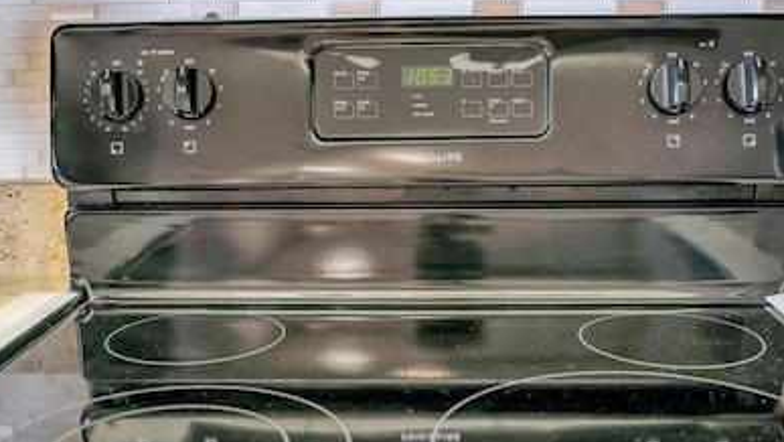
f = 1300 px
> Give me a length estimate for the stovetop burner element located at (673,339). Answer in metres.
0.17
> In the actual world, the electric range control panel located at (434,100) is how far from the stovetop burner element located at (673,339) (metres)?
0.32
